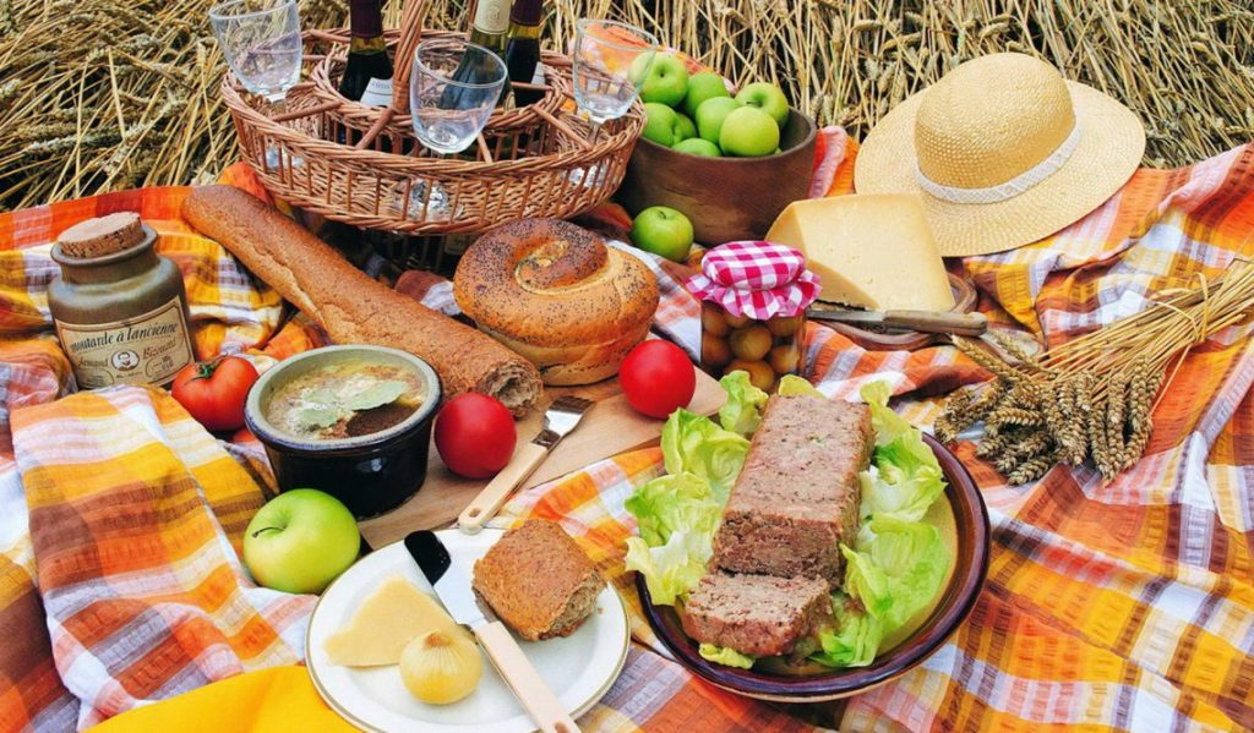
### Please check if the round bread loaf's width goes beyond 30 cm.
No.

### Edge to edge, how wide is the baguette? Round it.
7 cm.

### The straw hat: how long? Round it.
33 cm.

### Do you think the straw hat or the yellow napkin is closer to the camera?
The yellow napkin.

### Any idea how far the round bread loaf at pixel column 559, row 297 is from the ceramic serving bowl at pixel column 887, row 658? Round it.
50 cm.

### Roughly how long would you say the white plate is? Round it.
22 cm.

